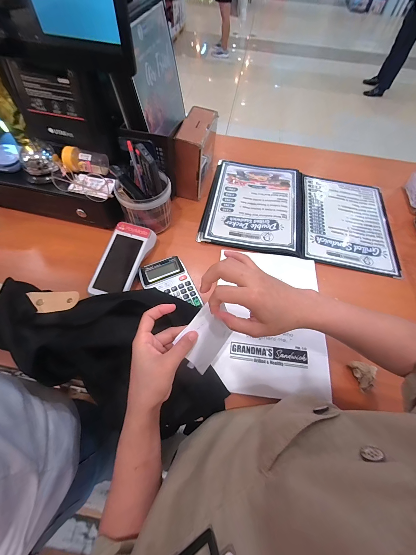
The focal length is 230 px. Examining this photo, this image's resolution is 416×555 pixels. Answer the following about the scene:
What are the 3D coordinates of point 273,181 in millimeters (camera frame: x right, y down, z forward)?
(184, -270, 662)

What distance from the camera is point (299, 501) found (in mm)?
169

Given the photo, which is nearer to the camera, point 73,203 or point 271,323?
point 271,323

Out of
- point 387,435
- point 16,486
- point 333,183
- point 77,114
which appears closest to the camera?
point 387,435

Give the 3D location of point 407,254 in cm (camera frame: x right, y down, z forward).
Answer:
(47.6, -5.5, 56.1)

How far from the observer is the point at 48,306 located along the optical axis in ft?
1.397

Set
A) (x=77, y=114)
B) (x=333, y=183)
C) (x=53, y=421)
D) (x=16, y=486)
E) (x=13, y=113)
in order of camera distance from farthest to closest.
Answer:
(x=333, y=183) → (x=13, y=113) → (x=77, y=114) → (x=53, y=421) → (x=16, y=486)

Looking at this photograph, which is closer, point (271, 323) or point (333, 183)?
point (271, 323)

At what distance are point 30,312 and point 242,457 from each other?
0.392 metres

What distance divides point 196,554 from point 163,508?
0.211 feet

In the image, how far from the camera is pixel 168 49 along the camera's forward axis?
517 mm

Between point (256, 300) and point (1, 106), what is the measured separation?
0.670 meters

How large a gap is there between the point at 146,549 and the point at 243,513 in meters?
0.089

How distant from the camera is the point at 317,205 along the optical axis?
24.90 inches

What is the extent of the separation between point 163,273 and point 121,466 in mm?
307

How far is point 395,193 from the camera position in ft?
2.216

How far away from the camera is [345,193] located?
2.187ft

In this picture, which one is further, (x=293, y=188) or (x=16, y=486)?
(x=293, y=188)

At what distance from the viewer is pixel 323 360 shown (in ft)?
1.371

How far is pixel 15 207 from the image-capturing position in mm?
550

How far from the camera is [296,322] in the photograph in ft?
0.853

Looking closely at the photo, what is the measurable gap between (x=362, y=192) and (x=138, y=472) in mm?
804

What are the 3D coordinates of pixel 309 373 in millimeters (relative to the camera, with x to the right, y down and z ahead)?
(176, 166, 407)
